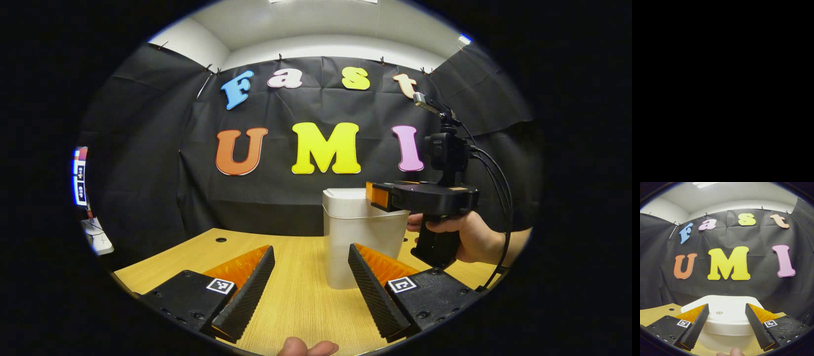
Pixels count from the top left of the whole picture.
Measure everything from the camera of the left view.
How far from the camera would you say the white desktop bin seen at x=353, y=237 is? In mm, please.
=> around 280 millimetres
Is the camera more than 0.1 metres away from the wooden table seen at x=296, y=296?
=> yes
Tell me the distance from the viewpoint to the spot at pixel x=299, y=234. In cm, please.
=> around 68.9 centimetres
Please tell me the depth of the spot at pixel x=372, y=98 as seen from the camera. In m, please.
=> around 0.756 metres
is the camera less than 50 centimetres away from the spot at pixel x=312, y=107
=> no
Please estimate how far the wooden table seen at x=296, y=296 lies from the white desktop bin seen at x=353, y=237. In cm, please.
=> around 21.5 centimetres
